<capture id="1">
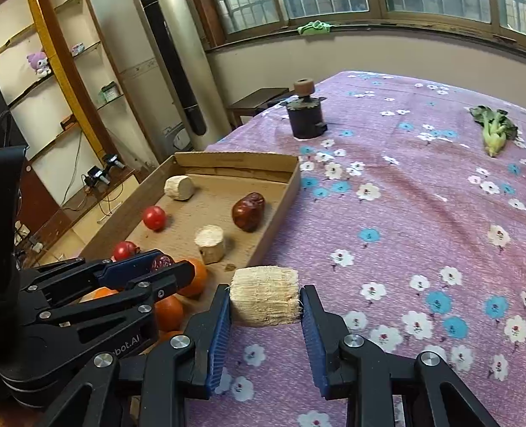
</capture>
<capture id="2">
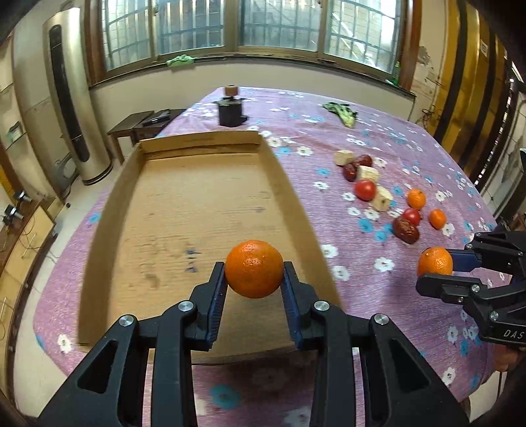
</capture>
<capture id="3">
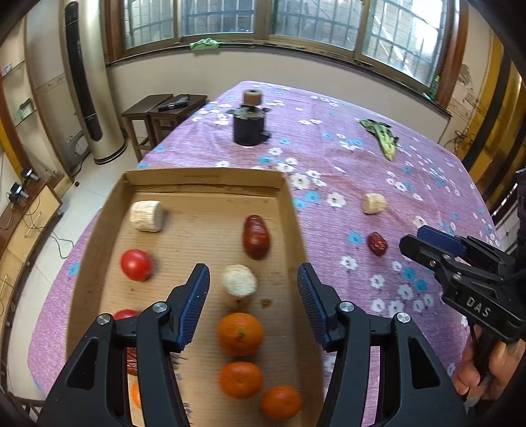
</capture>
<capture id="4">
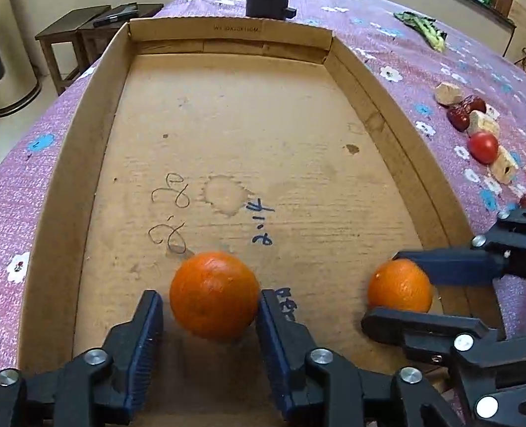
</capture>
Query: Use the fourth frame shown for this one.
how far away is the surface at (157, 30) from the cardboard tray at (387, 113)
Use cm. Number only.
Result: 21.0
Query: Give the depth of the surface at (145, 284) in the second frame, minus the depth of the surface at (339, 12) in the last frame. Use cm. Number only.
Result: -27.4
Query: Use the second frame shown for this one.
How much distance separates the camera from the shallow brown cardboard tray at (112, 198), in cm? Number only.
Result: 19.4
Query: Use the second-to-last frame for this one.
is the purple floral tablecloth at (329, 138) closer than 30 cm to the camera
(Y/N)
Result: N
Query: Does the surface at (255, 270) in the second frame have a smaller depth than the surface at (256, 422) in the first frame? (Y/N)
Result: Y
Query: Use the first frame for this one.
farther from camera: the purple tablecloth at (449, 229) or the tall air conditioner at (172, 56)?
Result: tall air conditioner
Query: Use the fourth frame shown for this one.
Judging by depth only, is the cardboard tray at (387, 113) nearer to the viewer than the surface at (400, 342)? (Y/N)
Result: N
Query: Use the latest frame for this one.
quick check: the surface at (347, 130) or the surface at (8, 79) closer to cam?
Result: surface at (347, 130)
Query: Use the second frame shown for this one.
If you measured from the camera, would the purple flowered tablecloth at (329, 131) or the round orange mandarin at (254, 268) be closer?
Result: round orange mandarin
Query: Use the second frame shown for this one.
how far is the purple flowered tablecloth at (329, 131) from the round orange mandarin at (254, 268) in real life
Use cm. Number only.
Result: 42.2
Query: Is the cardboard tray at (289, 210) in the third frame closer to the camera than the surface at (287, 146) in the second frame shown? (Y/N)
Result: Y
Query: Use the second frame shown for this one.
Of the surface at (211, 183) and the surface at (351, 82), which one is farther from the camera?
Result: surface at (351, 82)
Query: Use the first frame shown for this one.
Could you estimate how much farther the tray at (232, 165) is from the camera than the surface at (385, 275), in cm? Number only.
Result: 14.7
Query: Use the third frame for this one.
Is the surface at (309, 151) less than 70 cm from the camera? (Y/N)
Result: Y
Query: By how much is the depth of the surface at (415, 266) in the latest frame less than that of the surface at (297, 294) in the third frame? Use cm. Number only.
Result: 5.3
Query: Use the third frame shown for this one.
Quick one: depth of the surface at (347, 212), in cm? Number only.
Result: 25.6
